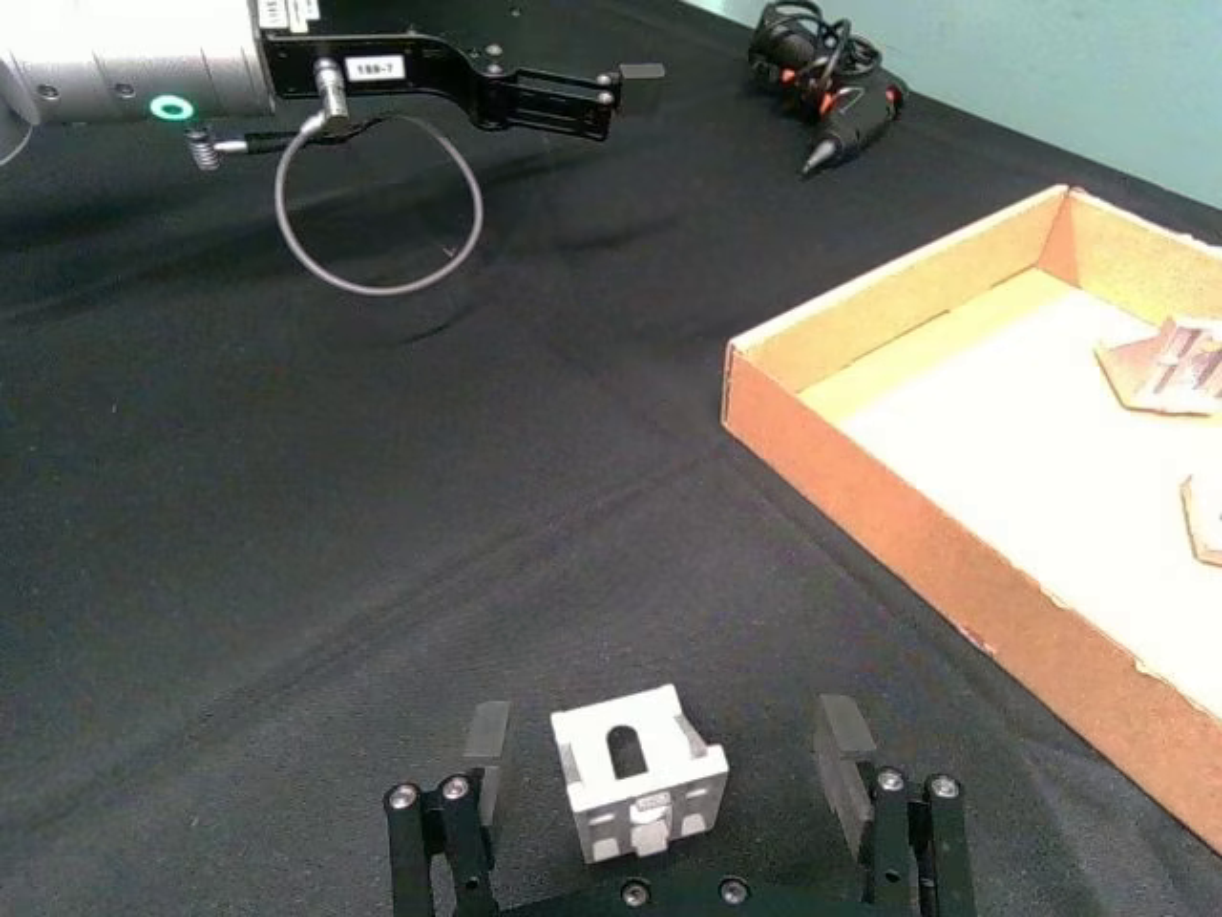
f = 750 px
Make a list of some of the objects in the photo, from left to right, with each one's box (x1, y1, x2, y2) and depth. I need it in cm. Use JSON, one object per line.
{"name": "white plastic block", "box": [552, 686, 727, 864], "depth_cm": 16.9}
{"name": "cardboard box", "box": [724, 187, 1222, 852], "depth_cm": 29.5}
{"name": "black soldering tool", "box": [802, 69, 907, 178], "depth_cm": 43.9}

